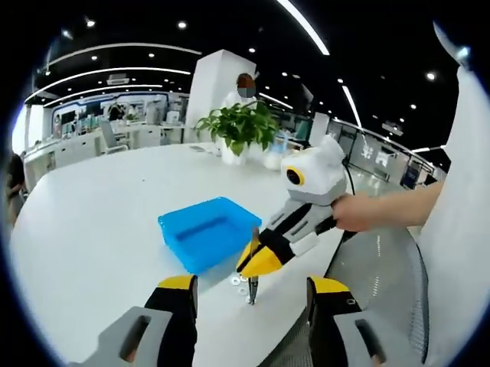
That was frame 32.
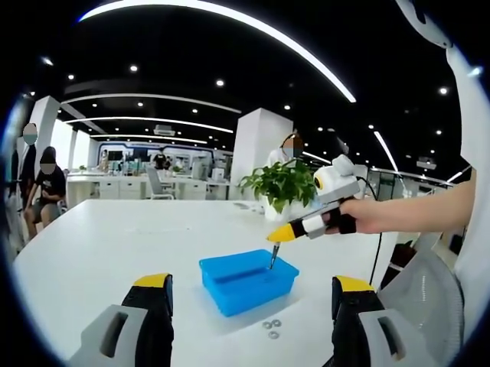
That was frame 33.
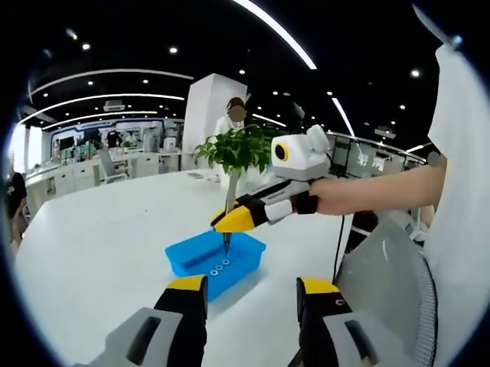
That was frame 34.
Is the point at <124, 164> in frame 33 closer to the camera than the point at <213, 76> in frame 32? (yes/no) No.
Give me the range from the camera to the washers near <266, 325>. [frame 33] About 8.0 in.
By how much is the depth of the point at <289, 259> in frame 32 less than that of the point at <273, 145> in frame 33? 118.7 in.
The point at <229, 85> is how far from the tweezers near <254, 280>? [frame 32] About 128.6 in.
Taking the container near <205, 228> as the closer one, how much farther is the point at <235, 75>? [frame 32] About 83.0 in.
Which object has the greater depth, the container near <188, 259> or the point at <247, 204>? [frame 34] The container near <188, 259>.
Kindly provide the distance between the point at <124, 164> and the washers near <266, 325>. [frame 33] About 216.2 in.
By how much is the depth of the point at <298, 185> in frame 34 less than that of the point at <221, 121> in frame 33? 165.4 in.
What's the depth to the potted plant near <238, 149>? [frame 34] About 26.4 in.
